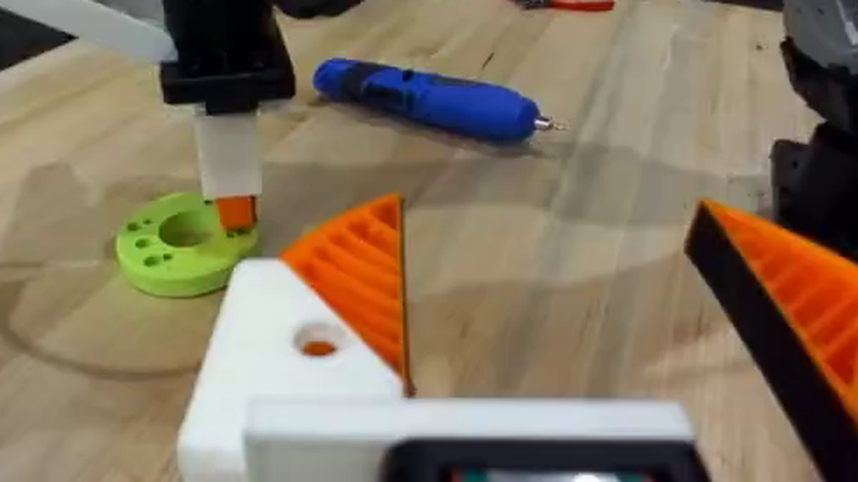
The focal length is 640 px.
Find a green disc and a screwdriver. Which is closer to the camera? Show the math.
Green disc: at (178, 252), depth ≈ 39.0 cm
Screwdriver: at (475, 109), depth ≈ 52.7 cm
Comparison: 39.0 < 52.7
Closer to the camera: green disc
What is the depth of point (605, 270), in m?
0.420
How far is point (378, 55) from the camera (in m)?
0.693
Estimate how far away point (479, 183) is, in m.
0.498
